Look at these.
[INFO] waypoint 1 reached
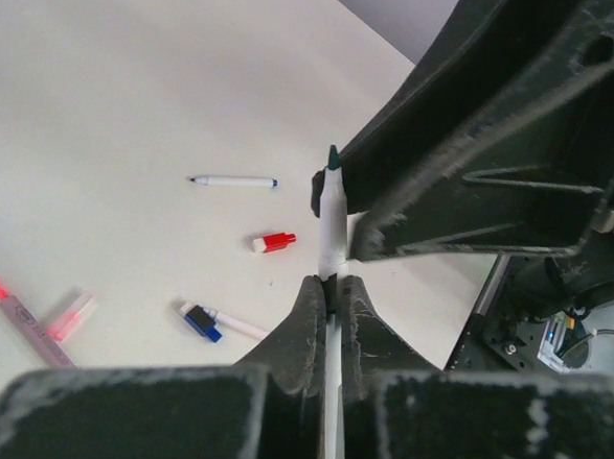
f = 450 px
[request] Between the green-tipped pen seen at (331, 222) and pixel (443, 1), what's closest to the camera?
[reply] The green-tipped pen seen at (331, 222).
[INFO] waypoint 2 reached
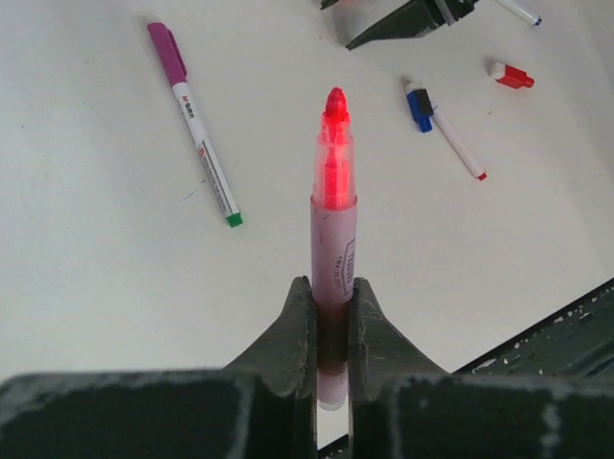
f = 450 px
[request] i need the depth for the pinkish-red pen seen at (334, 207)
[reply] Around 100 millimetres.
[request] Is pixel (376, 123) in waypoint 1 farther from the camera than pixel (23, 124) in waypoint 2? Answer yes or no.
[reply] No.
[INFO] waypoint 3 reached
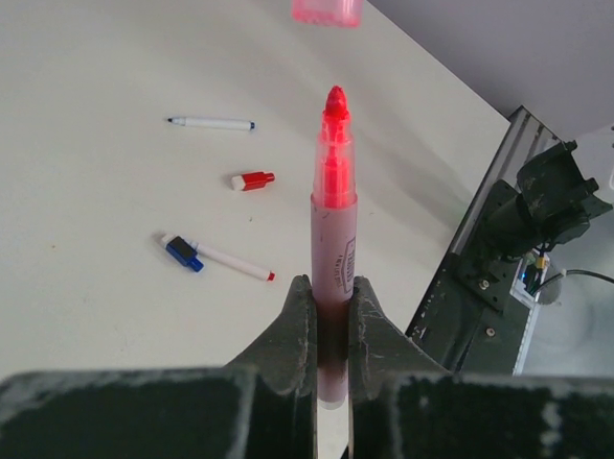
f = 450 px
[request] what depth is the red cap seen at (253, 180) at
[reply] Around 441 millimetres.
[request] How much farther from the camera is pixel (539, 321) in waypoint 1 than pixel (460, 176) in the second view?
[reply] 134 millimetres.
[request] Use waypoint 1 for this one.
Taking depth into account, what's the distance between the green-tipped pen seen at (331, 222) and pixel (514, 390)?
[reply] Around 106 millimetres.
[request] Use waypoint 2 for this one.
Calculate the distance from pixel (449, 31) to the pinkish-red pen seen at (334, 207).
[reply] Around 346 millimetres.
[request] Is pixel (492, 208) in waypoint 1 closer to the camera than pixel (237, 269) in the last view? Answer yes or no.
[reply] Yes.
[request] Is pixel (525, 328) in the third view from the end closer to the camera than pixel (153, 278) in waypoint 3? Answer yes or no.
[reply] No.
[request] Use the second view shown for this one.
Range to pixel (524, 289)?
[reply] Around 373 millimetres.
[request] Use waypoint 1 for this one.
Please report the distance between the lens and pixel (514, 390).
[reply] Around 32 millimetres.
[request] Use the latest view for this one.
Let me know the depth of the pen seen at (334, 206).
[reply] Around 100 millimetres.
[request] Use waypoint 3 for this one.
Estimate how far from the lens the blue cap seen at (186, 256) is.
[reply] Around 380 millimetres.
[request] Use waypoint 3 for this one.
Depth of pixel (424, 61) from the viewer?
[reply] Around 688 millimetres.
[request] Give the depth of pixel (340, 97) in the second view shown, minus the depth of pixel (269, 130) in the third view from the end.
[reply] -423 millimetres.
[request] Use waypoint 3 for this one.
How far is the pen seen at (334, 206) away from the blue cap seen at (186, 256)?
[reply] Around 300 millimetres.
